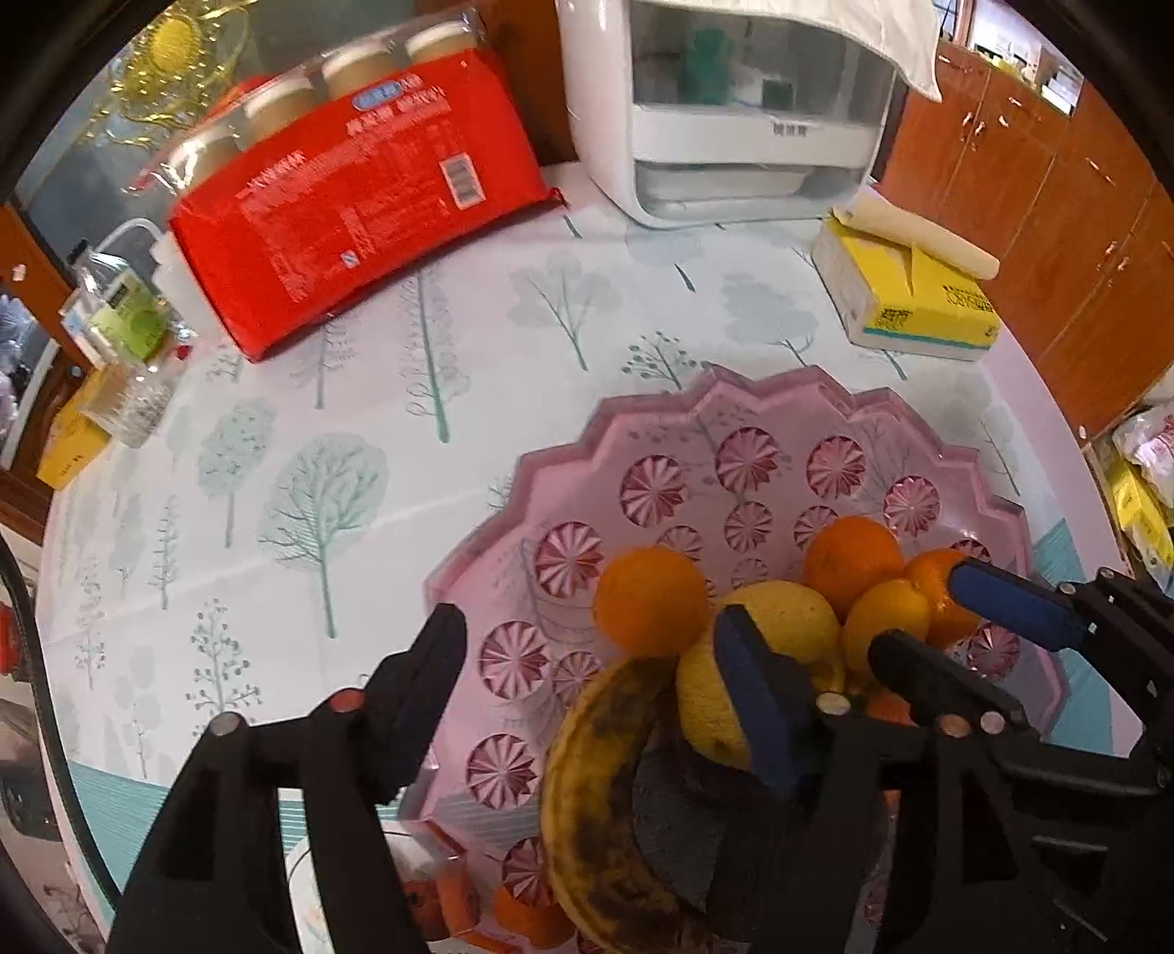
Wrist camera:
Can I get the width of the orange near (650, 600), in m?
0.042 m

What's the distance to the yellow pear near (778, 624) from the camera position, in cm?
13.5 cm

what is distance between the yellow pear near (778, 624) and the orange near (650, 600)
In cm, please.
4.5 cm

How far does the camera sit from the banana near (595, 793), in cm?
12.2 cm

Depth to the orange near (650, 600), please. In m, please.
0.149 m

